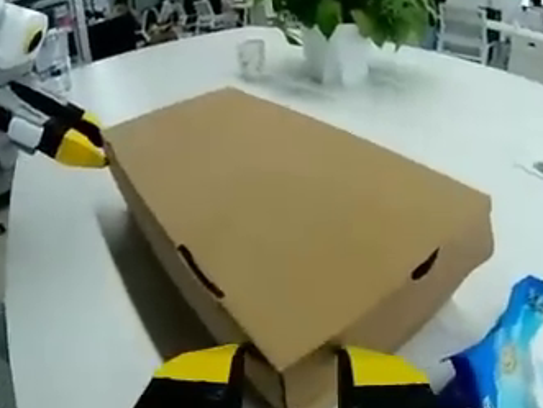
Prompt: depth of the point at (310, 136)
Reply in plain English.
Response: From the viewpoint of this photo, the point at (310, 136) is 9.4 in away.

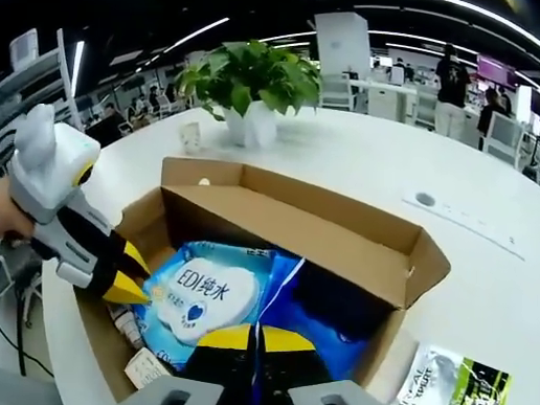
Prompt: depth of the point at (353, 108)
Reply in plain English.
Response: From the viewpoint of this photo, the point at (353, 108) is 107.7 in away.

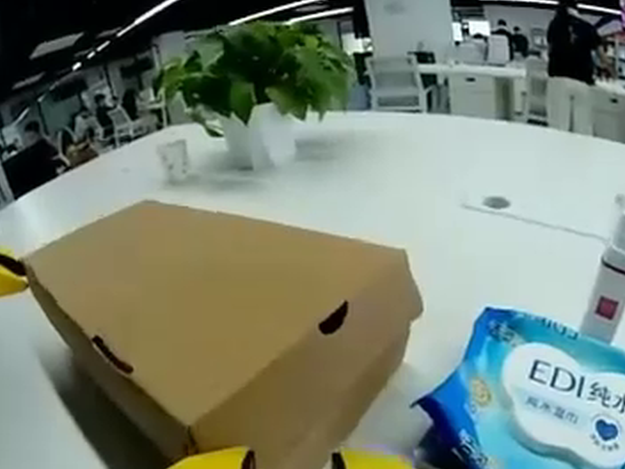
Prompt: depth of the point at (39, 121)
Reply in plain English.
Response: From the viewpoint of this photo, the point at (39, 121) is 184.7 in away.

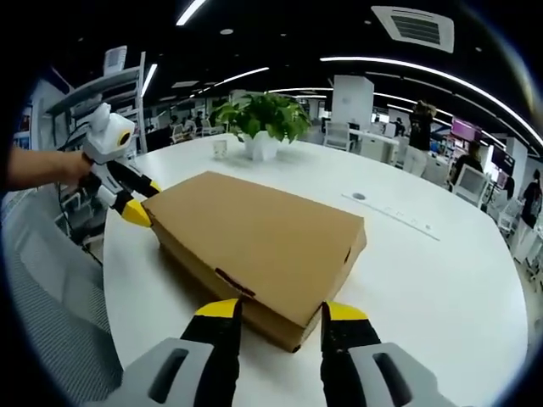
Prompt: depth of the point at (396, 312)
Reply in plain English.
Response: From the viewpoint of this photo, the point at (396, 312) is 7.0 in away.

